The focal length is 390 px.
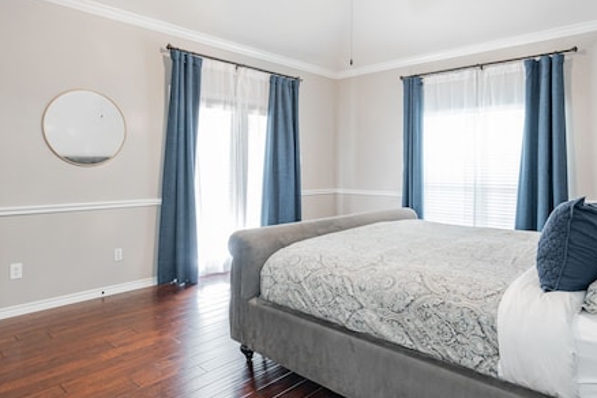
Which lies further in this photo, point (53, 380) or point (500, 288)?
point (53, 380)

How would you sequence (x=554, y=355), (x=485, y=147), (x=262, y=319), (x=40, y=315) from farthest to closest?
(x=485, y=147) → (x=40, y=315) → (x=262, y=319) → (x=554, y=355)

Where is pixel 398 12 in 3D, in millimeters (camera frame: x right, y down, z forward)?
(1218, -2252, 4516)

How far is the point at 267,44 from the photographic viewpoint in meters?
4.95

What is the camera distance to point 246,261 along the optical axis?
7.92ft

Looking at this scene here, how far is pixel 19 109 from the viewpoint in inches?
133

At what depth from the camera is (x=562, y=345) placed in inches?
50.7

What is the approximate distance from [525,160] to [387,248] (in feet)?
8.93

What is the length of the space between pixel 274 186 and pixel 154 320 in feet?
7.77

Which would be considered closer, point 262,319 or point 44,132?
point 262,319

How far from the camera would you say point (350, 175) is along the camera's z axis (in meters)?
6.02

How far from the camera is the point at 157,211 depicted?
4.24 m

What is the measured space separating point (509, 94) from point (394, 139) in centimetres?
159

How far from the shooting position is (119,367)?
259cm

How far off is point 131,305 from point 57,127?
1709 mm

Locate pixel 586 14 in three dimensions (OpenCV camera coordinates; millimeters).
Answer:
(2937, -1877, 3692)

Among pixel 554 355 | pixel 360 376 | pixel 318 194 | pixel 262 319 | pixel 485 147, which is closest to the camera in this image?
pixel 554 355

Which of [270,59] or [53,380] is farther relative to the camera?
[270,59]

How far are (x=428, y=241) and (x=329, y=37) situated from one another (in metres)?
3.68

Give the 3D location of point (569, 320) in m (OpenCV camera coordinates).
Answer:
(0.90, 0.40, 1.29)

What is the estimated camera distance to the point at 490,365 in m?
1.47

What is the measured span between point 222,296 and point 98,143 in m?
1.87

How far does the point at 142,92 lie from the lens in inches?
158
